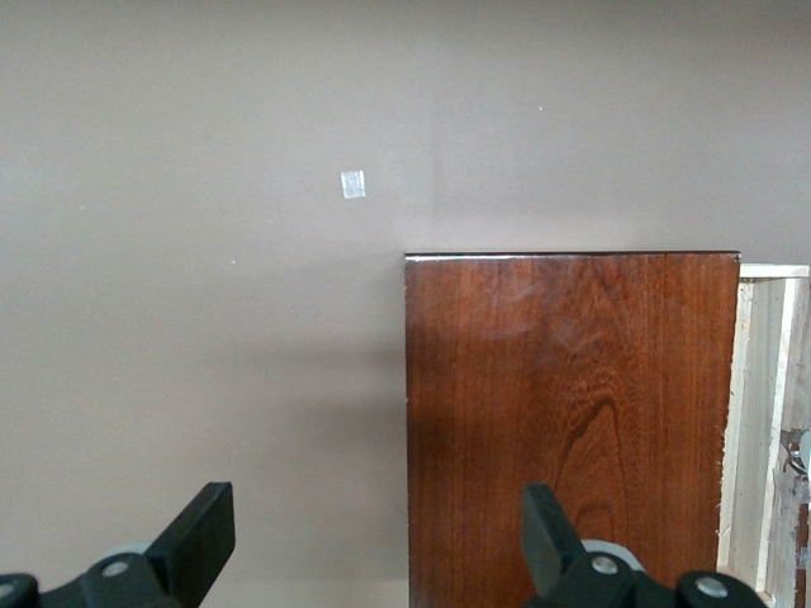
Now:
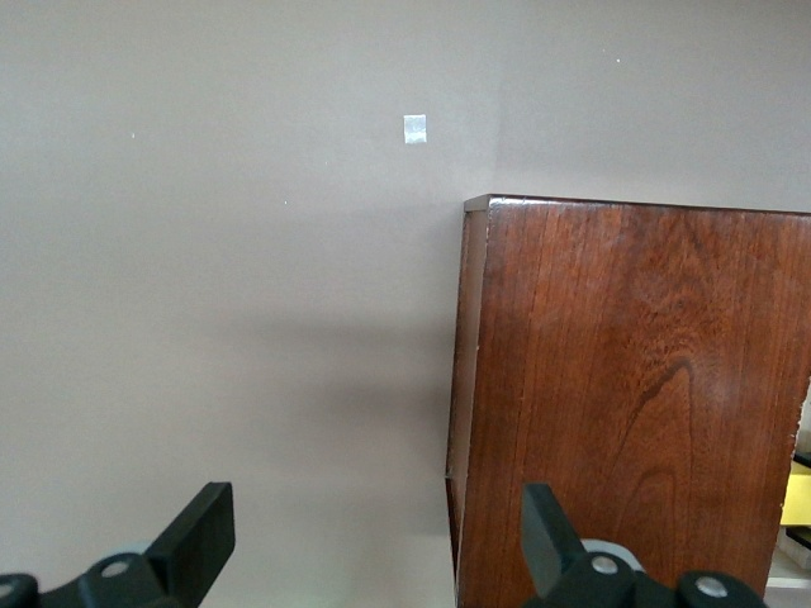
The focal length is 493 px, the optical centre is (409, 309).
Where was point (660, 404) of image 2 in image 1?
[589, 442]
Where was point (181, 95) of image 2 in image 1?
[127, 166]
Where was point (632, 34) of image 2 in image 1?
[551, 84]
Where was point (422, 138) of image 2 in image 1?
[361, 192]
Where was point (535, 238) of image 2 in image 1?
[451, 292]
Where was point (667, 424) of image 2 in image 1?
[597, 461]
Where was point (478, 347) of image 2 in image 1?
[407, 399]
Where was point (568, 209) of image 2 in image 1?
[480, 263]
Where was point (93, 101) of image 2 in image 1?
[41, 177]
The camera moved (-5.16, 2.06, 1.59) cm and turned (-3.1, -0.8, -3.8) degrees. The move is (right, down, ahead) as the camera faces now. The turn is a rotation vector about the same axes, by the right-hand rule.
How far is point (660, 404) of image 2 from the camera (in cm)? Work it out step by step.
Match in image 1: (589, 442)
Lens distortion: small
Corrected for the turn = (589, 442) rotated by (3.1, 0.8, 3.8) degrees = (586, 426)
Parallax in x = 586 − 660 = -74 px
Pixels from centre = 586 − 409 = 177 px
Depth = (focal length × move right − pixels from centre × move ahead) ÷ parallax = (493 × (-5.16) − 177 × 1.59) ÷ (-74) = (-2543.88 − 281.43) ÷ (-74) = -2825.31 ÷ (-74) = 38.2 cm
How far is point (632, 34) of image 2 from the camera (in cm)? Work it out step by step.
Match in image 1: (551, 84)
Lens distortion: small
Corrected for the turn = (551, 84) rotated by (3.1, 0.8, 3.8) degrees = (578, 60)
Parallax in x = 578 − 632 = -54 px
Pixels from centre = 578 − 409 = 169 px
Depth = (focal length × move right − pixels from centre × move ahead) ÷ parallax = (493 × (-5.16) − 169 × 1.59) ÷ (-54) = (-2543.88 − 268.71) ÷ (-54) = -2812.59 ÷ (-54) = 52.1 cm
